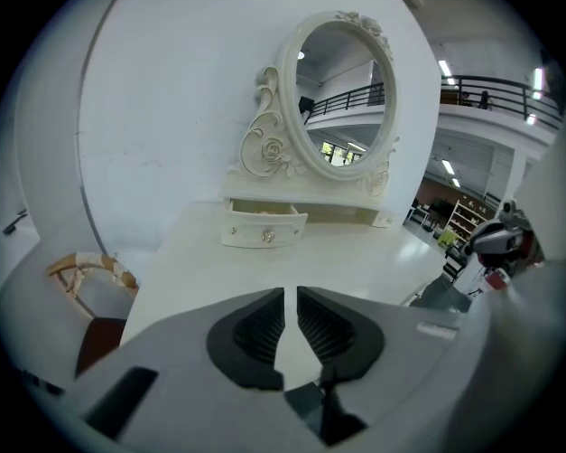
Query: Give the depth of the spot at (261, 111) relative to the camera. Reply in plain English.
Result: Around 32cm.
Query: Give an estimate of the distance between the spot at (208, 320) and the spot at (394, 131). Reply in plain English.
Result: Straight line: 83cm.
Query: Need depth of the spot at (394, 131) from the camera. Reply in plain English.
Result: About 44cm from the camera.
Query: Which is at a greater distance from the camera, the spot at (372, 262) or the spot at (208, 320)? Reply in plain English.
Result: I think the spot at (372, 262).
